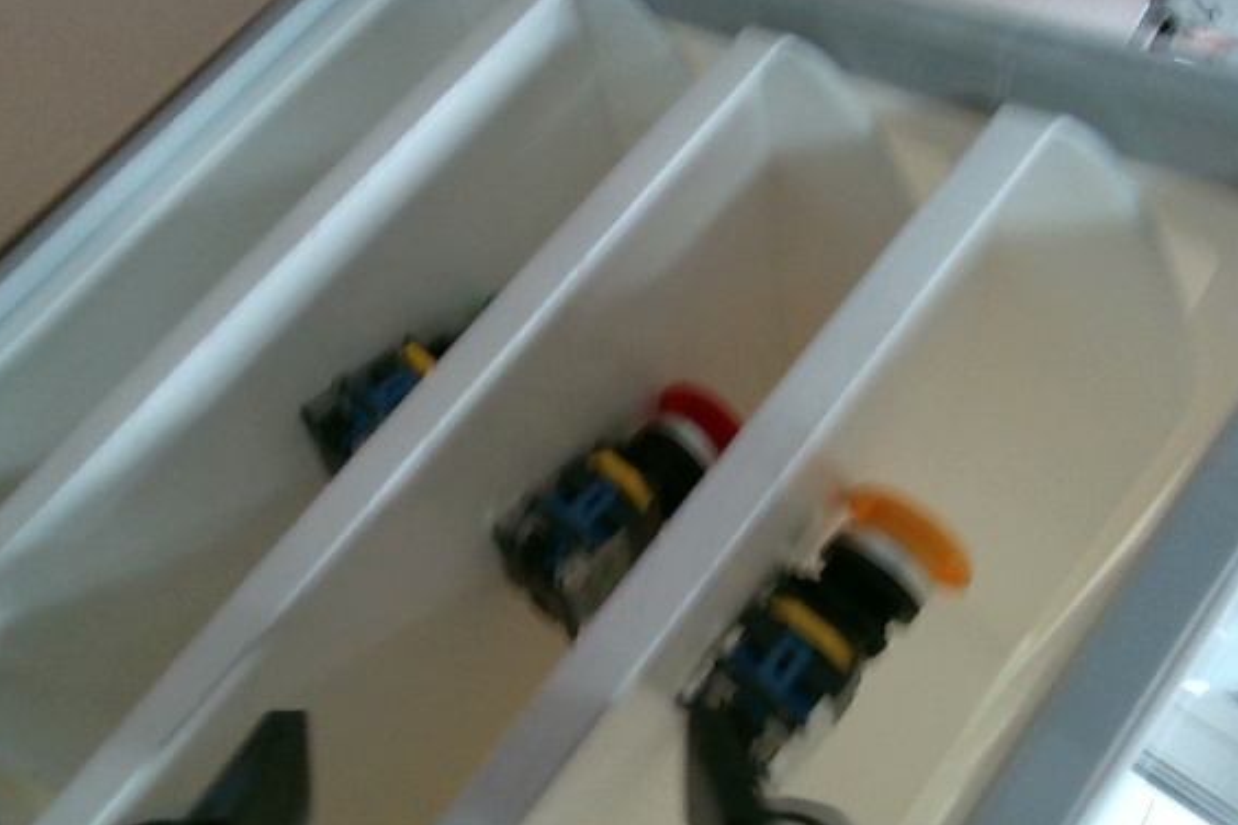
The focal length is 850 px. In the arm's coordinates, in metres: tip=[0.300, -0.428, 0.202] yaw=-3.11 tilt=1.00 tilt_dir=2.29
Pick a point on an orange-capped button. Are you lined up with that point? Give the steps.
Orange-capped button: at (901, 532)
Where the gripper would land if it went straight down: (343, 588)
Offset right in the image ≈ 0.113 m
Offset up in the image ≈ -0.014 m (measured parallel to the ground, though from here the point appears above the landing spot)
Image right, in the arm's axes = (cos(yaw), sin(yaw)) = (cos(-3.11), sin(-3.11)) = (-1.000, -0.032)
Image up, in the arm's axes = (-sin(yaw), cos(yaw)) = (0.032, -1.000)
Move = offset right × image right + offset up × image up = 0.113 × (-1.000, -0.032) + (-0.014) × (0.032, -1.000) = (-0.113, 0.010) m
Target = tip + move = (0.300, -0.428) + (-0.113, 0.010) = (0.187, -0.418) m
Length of the move = √((-0.113)² + 0.010²) = 0.113 m
Lined up (within 0.02 m)? 0.113 ≥ 0.02, so no
